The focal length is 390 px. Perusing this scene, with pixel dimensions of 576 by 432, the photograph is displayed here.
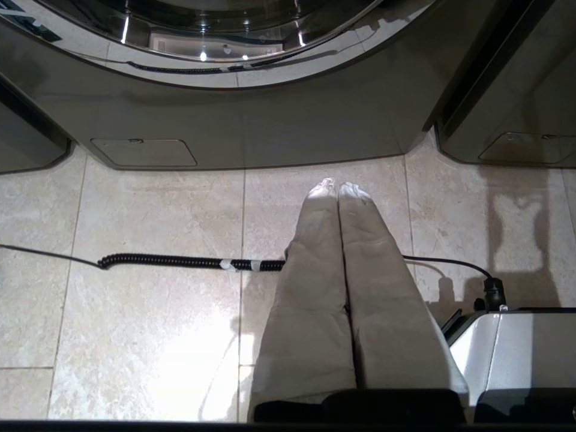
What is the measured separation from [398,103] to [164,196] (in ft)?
1.604

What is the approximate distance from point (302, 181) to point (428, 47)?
0.384 m

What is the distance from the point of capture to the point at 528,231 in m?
0.776

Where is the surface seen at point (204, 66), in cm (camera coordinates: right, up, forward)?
(-10.1, 18.3, 49.1)

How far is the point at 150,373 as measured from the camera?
0.711 metres

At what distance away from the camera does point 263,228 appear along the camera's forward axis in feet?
2.608

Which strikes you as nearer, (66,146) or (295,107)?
(295,107)

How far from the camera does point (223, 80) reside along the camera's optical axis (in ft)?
1.691

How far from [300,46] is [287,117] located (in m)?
0.164

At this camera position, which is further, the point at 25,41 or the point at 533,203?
the point at 533,203

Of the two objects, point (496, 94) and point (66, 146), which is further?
point (66, 146)

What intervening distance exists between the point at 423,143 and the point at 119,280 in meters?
0.677

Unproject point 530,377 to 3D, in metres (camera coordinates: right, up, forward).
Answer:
(0.294, -0.197, 0.465)

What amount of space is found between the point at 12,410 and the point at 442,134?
0.947 metres

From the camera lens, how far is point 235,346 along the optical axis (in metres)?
0.722

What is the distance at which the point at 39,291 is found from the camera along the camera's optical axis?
0.766 meters

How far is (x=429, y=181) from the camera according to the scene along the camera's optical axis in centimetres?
81.5

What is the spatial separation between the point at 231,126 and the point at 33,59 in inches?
10.82

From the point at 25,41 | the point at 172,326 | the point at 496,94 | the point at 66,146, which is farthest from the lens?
the point at 66,146

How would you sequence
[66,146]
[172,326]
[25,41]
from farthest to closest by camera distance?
[66,146]
[172,326]
[25,41]

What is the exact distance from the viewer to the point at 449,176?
0.817 m

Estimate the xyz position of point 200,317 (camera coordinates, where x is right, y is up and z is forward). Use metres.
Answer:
(-0.163, -0.189, 0.740)

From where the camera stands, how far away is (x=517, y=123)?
0.650 meters
